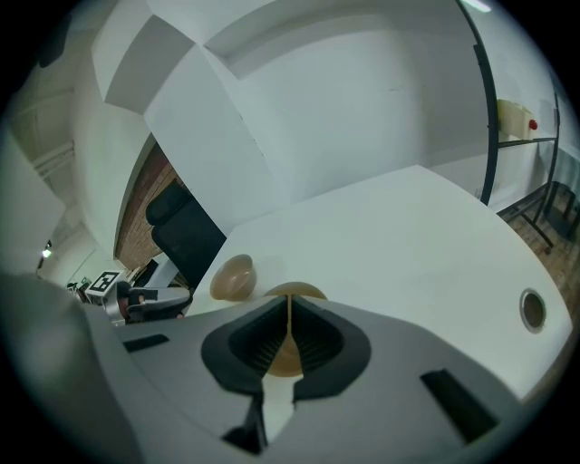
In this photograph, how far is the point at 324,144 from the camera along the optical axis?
50.0 centimetres

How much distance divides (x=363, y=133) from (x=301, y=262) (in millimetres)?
559

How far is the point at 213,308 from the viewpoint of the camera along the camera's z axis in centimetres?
28.5

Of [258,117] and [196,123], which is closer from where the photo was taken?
[196,123]

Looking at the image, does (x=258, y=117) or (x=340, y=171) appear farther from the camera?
(x=340, y=171)

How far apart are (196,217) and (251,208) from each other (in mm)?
391

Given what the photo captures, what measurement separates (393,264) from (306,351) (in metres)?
0.193

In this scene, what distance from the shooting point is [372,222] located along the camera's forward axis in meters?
0.274

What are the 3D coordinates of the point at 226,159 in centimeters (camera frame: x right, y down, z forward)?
(-22.2, -25.0, 43.1)

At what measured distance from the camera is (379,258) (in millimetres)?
208

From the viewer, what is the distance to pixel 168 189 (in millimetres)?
611

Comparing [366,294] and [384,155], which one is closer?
[366,294]

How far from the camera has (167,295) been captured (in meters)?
0.155

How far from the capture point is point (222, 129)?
364 mm

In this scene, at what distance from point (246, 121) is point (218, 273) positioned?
45.1 cm

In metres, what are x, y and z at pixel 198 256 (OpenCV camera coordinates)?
(-0.552, 0.160, 0.748)

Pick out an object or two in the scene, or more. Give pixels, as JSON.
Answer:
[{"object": "bowl", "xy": [292, 355]}]

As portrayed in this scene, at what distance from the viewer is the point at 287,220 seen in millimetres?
444
